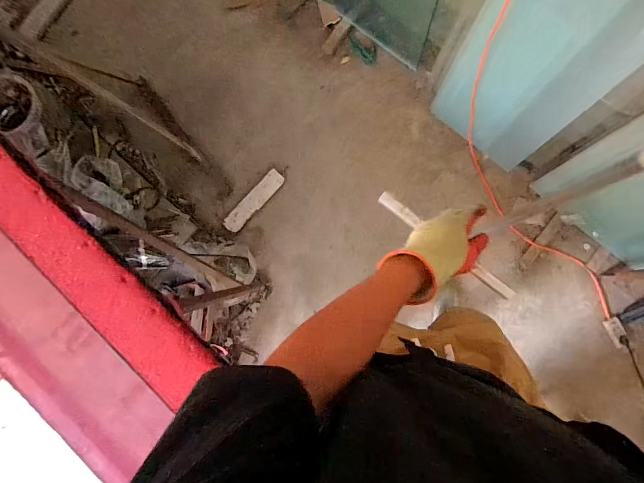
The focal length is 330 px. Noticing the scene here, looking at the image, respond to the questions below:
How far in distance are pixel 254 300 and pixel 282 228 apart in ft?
1.142

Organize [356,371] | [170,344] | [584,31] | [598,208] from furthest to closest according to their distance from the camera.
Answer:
[598,208], [584,31], [170,344], [356,371]

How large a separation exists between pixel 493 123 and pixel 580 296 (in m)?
0.803

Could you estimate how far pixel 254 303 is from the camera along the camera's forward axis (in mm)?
1500

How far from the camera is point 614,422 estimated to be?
130.3cm

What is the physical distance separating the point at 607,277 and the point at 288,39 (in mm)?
1787

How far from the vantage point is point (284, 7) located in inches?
65.14

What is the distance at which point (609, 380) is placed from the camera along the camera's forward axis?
131.6 centimetres

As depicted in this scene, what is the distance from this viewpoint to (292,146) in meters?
1.603

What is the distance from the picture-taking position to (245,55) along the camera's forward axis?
66.39 inches

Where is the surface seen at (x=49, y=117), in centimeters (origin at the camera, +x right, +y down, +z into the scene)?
(-115.2, -52.4, 147.4)

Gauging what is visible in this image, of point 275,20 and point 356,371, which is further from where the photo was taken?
point 275,20

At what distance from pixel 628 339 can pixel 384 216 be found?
3.590 ft

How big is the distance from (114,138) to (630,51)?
1.930m

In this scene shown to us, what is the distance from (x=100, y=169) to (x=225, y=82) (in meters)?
0.714

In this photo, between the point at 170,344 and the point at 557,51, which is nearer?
the point at 170,344

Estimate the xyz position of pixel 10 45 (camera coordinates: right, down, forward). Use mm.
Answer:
(-1565, -986, 1762)

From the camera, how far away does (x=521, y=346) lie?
1381 millimetres

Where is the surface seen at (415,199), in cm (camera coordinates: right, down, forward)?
(41.9, -18.7, 146.9)

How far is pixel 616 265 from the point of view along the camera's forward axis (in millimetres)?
1296

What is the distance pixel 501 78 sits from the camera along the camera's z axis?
1.202 metres

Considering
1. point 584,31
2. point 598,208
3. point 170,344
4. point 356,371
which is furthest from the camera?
point 598,208

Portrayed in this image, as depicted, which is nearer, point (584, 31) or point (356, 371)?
point (356, 371)
